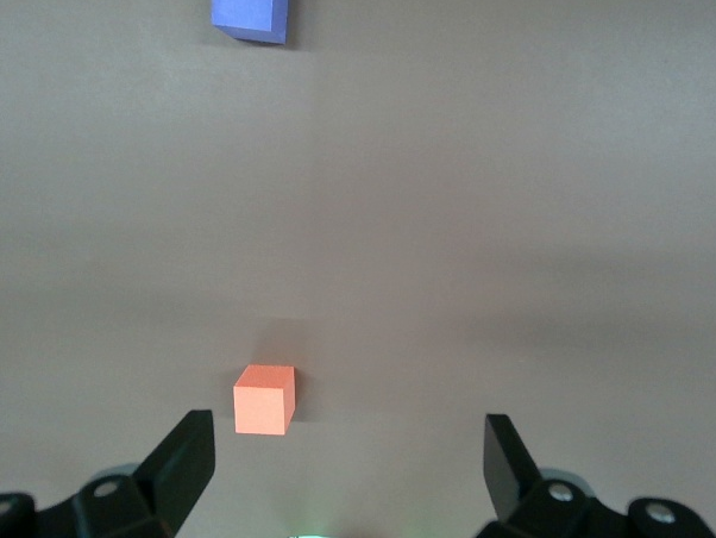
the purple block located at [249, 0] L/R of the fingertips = left
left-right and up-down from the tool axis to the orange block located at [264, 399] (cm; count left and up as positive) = (+12.8, -15.7)
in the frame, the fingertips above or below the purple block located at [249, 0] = below
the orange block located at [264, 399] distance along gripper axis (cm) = 37.0
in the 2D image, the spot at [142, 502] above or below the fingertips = below
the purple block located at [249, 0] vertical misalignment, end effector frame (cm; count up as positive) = +27.1
